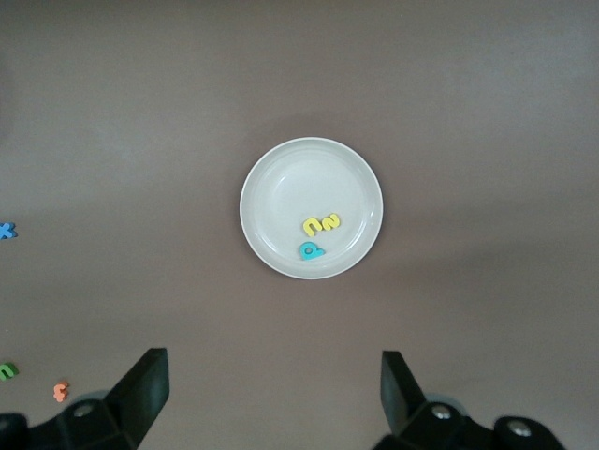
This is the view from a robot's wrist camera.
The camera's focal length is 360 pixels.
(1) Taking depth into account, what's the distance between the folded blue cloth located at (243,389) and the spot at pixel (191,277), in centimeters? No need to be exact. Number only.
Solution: not in frame
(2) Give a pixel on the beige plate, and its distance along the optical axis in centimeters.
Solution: (271,187), 52 centimeters
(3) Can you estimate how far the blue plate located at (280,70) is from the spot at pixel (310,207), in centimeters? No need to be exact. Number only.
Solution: no blue plate in view
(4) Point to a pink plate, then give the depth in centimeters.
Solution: not in the image
